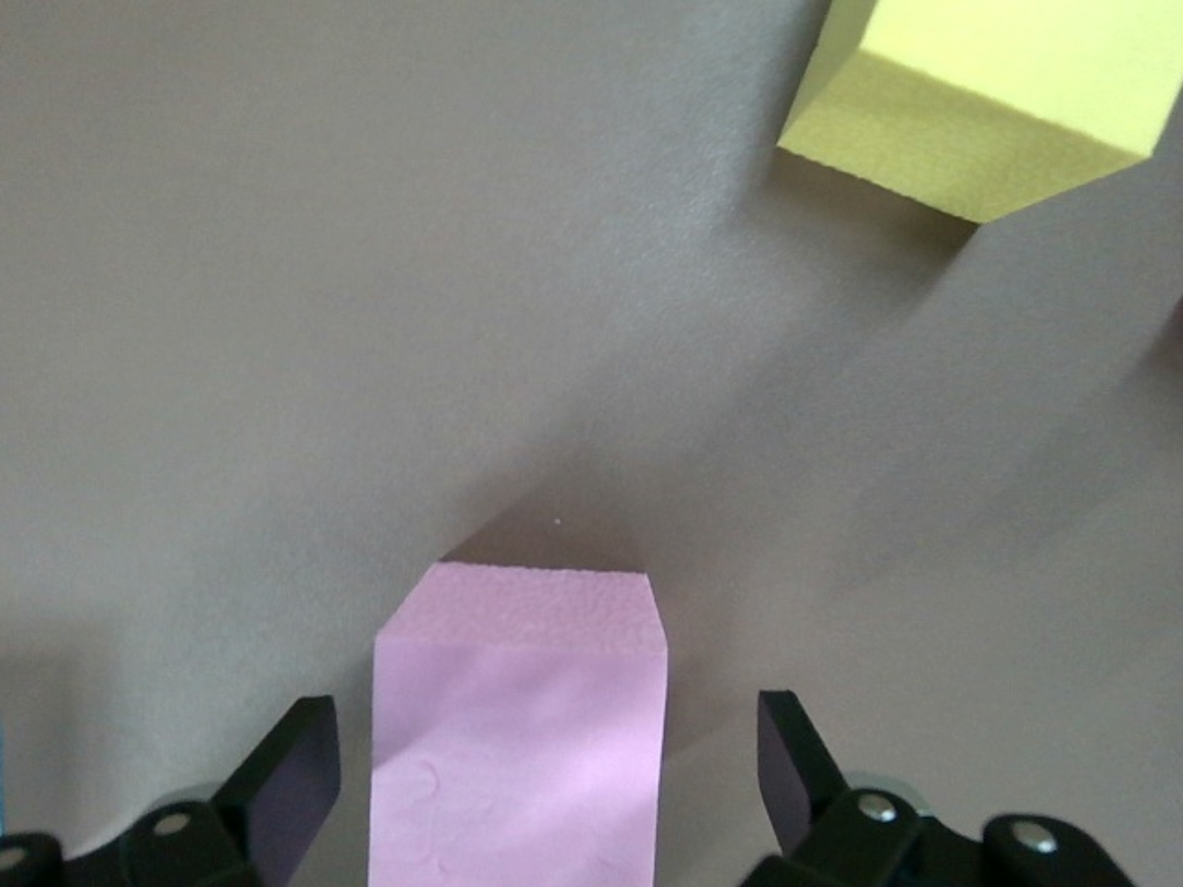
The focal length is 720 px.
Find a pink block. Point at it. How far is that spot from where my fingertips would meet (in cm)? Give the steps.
Where the fingertips would meet: at (548, 706), depth ≈ 16.4 cm
Pink block: at (520, 679), depth ≈ 14.5 cm
Forward = object depth - fingertip depth = 14.5 - 16.4 = -1.9 cm
Right of the fingertips ≈ -0.5 cm
Down from the fingertips ≈ -1.2 cm
Straight-line distance = √(forward² + right² + down²) = √((-1.9)² + (-0.5)² + (-1.2)²) = 2.3 cm
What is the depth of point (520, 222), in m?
0.195
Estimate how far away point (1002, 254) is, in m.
0.196
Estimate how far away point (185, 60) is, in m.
0.191
